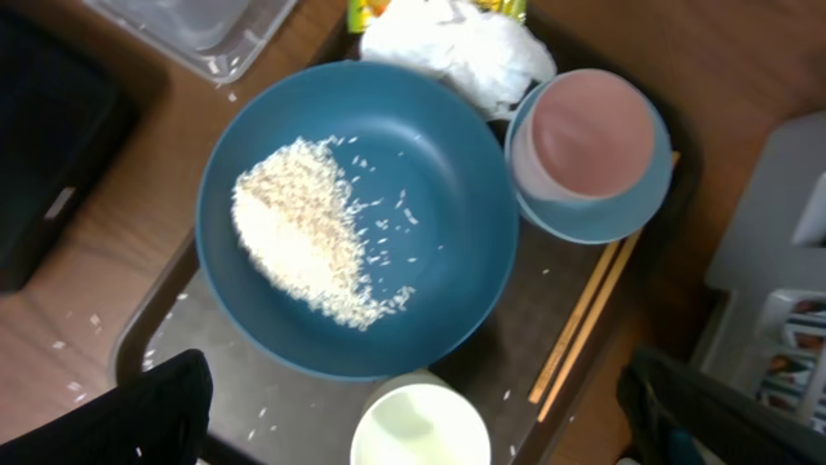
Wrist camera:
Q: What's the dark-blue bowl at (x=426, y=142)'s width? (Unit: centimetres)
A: 20.2 centimetres
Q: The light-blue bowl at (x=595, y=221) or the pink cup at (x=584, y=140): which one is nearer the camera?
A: the pink cup
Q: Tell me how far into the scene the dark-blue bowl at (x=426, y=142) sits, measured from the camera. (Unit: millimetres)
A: 309 millimetres
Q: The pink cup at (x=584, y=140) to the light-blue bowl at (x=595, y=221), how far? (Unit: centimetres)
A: 6.5 centimetres
